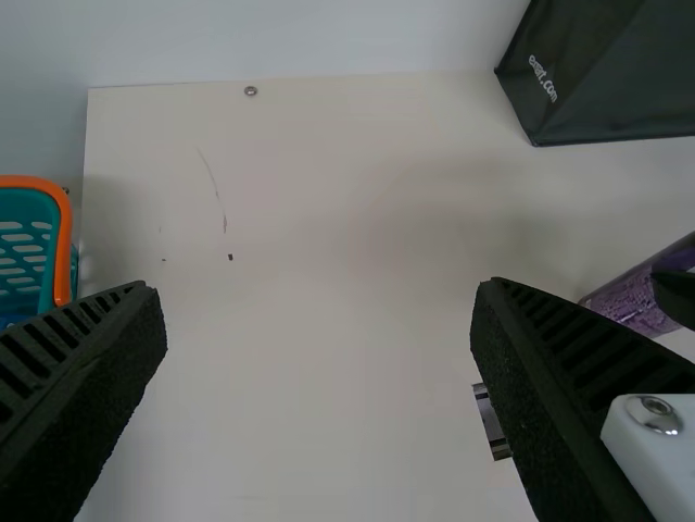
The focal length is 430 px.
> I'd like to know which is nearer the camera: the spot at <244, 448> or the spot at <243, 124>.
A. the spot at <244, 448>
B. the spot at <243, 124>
A
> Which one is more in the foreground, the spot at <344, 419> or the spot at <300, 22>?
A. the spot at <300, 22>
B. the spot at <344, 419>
B
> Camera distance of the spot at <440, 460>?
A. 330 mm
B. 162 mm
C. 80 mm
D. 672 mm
A
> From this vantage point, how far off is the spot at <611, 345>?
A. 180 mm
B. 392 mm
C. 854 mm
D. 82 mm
D
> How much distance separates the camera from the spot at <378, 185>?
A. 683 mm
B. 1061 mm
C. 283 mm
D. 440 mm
D
